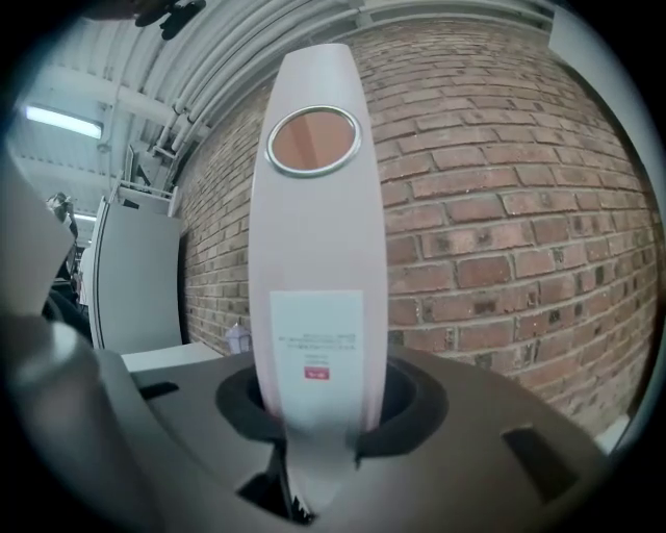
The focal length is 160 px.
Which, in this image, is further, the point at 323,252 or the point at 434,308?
the point at 434,308

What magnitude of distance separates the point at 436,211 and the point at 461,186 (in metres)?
0.076

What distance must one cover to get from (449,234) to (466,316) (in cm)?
15.0

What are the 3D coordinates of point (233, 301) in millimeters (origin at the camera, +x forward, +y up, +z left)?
(513, -135, 362)

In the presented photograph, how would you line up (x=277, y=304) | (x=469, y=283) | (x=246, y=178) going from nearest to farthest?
(x=277, y=304) → (x=469, y=283) → (x=246, y=178)

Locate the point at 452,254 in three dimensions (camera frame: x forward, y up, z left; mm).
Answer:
(240, 18, -212)

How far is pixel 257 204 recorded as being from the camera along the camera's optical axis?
67mm

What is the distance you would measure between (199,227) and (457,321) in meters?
1.160

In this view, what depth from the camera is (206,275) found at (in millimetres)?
636

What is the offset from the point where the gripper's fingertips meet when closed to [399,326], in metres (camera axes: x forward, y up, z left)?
(0.165, -0.064, -0.132)

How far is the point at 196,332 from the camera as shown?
0.699m

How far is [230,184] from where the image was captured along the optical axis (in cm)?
60.1

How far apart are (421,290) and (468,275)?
8.9 cm

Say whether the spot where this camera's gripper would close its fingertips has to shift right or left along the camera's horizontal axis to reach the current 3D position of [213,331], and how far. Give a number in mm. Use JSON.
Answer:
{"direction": "left", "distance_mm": 535}

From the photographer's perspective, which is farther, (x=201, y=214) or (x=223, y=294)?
(x=201, y=214)

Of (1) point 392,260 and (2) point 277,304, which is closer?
(2) point 277,304

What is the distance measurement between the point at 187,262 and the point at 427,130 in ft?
4.251

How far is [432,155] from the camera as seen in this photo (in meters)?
0.258

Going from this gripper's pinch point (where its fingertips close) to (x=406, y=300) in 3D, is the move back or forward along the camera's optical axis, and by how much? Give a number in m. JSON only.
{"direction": "forward", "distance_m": 0.164}

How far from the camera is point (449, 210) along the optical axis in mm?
245

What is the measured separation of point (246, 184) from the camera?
1.756 feet

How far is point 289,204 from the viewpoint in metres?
0.067

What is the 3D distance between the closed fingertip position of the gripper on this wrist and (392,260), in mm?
226

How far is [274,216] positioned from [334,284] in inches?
1.59

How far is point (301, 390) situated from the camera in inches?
2.35

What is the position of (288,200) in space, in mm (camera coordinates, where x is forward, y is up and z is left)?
(67, 29, 20)

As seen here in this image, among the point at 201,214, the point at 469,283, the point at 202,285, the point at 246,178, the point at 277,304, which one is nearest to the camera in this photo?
the point at 277,304
